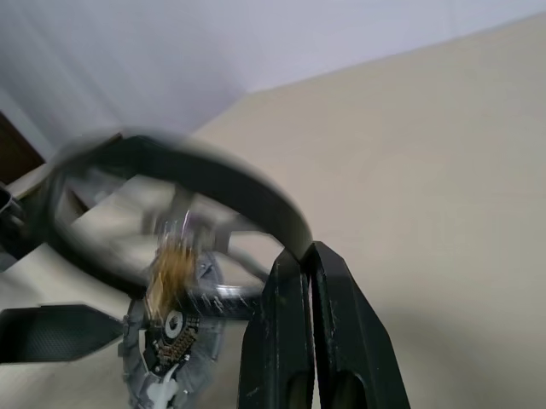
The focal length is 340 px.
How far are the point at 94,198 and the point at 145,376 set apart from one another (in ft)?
0.30

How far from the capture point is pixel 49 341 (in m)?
0.14

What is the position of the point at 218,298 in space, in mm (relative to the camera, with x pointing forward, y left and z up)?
(121, 18, -34)

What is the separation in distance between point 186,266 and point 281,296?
47 mm

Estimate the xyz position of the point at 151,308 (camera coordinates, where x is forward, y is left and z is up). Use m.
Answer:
(0.126, 0.044, -0.040)

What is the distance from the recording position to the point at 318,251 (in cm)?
8.4

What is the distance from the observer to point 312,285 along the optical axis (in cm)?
8.1

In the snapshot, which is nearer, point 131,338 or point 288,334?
point 288,334

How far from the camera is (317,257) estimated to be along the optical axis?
0.273 ft

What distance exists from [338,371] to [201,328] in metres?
0.09

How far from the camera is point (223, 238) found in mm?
103

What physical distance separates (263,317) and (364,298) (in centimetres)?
2.2

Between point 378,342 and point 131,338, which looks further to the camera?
point 131,338

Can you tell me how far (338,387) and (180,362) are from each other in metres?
0.10

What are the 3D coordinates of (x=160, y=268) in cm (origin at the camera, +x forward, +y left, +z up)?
(11.3, 3.7, -2.2)

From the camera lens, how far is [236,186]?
0.243 feet

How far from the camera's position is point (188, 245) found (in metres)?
0.10

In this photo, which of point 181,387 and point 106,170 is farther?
point 181,387

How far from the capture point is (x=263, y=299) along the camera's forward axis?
74 millimetres

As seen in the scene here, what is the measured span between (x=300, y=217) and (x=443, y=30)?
1.875ft

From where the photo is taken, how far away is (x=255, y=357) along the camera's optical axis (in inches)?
2.51
